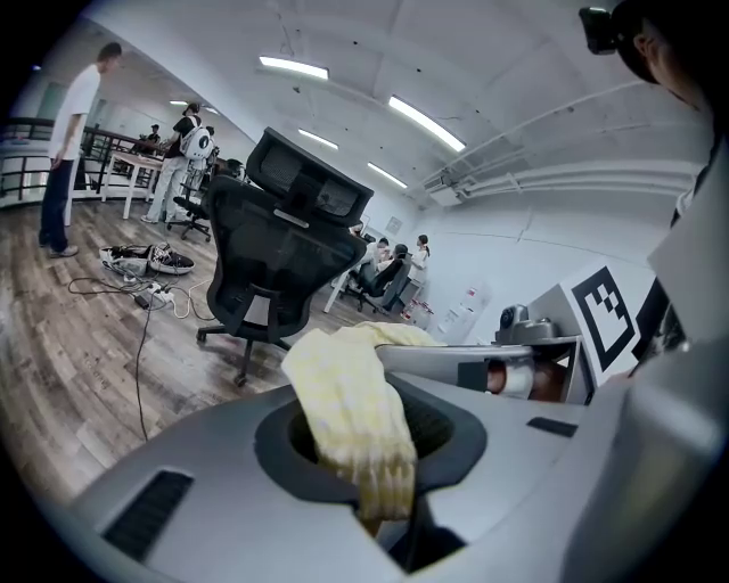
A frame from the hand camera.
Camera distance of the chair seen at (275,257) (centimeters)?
51.7 centimeters from the camera.
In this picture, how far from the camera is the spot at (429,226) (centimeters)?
Roughly 466.0 centimeters.
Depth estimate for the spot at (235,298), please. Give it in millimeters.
Maybe 614 millimeters.
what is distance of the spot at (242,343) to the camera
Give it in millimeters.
It's 949 millimeters away.
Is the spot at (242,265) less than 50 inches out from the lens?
yes
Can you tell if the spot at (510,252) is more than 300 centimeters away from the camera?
no
